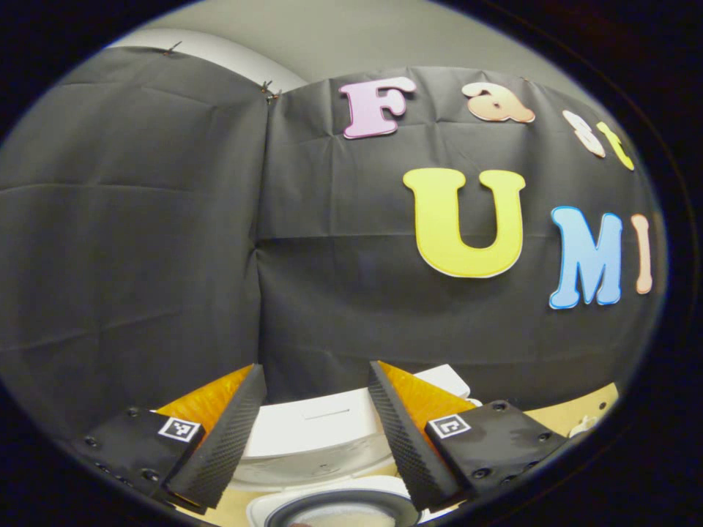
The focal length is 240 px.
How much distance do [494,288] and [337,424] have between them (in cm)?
58.2

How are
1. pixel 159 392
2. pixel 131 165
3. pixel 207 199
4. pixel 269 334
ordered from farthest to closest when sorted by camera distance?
pixel 269 334 > pixel 207 199 > pixel 159 392 > pixel 131 165

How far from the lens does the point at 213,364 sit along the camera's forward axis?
0.617 meters

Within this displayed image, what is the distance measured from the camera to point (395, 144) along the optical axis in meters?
0.663

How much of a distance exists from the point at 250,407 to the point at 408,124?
871 millimetres

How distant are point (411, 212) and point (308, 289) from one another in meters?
0.420

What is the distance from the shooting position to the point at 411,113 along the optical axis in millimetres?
641

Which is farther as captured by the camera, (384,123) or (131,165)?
(384,123)

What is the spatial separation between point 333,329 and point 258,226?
533 millimetres

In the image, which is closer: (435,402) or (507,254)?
(435,402)

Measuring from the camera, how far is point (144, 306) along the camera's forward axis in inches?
16.80

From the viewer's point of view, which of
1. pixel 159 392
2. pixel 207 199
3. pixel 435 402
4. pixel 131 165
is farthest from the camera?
pixel 207 199

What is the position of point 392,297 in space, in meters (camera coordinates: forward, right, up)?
(0.647, 0.116, -0.108)

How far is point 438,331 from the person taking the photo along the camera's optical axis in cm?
59.5

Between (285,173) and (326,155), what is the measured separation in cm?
19.2

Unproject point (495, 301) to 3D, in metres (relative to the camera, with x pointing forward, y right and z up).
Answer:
(0.539, 0.393, -0.110)

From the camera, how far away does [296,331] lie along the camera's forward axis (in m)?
0.751

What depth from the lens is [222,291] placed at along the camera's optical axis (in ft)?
2.248

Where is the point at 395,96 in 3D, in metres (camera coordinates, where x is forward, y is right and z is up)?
(0.662, 0.206, 0.713)

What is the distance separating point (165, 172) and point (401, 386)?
77.3 cm

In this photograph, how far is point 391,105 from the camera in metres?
0.670

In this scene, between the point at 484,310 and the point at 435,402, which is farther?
the point at 484,310

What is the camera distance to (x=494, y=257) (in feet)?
1.761
